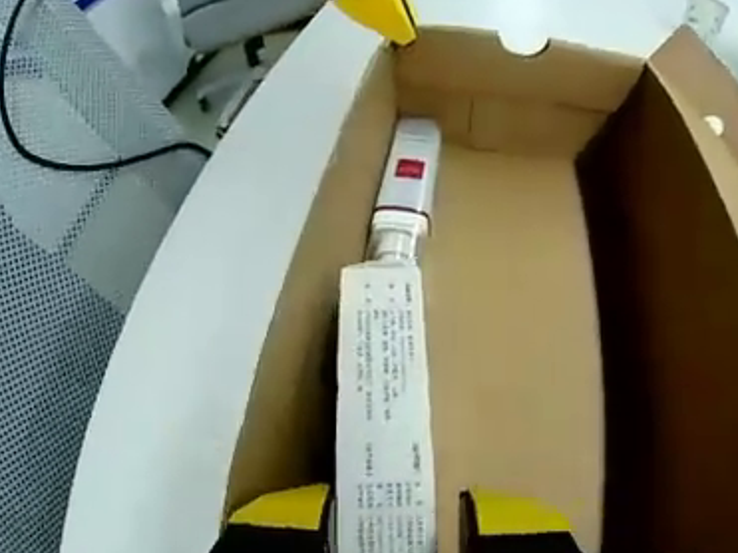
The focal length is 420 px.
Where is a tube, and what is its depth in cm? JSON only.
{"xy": [408, 178], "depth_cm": 21.4}
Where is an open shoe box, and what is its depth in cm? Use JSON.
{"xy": [697, 299], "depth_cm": 14.0}
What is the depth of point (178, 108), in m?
1.621
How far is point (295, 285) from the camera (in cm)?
12.3
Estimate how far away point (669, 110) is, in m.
0.169
